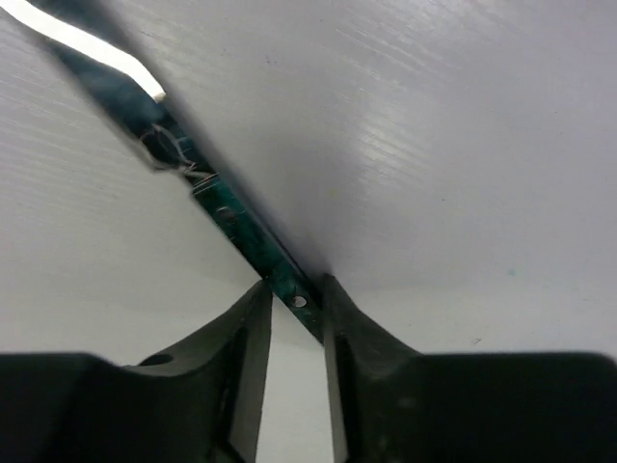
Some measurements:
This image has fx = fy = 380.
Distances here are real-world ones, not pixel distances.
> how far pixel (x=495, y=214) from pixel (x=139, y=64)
11.7 cm
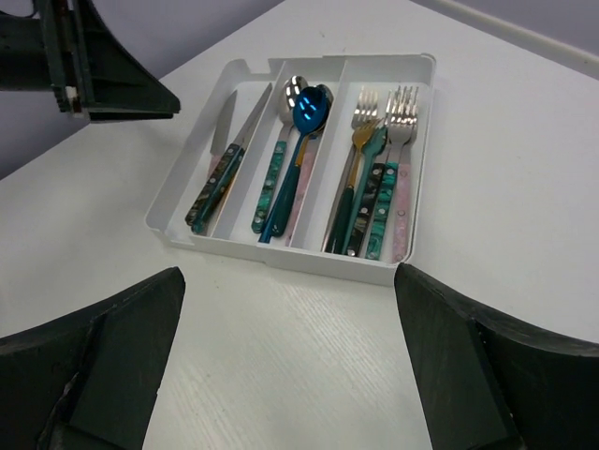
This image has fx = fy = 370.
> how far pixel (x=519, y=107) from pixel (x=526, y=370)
42.2 cm
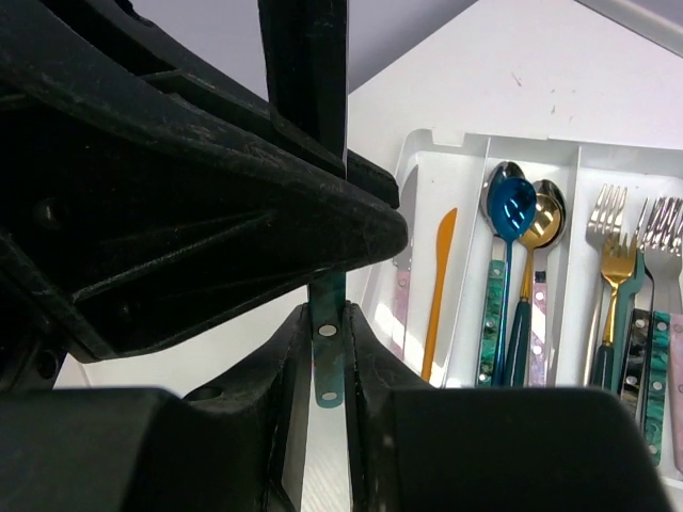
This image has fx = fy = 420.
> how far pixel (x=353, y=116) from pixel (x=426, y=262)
20.1 cm
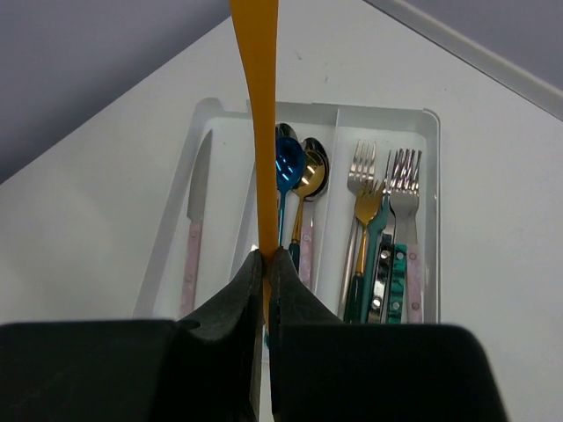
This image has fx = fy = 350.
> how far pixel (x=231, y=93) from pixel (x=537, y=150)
35.7 cm
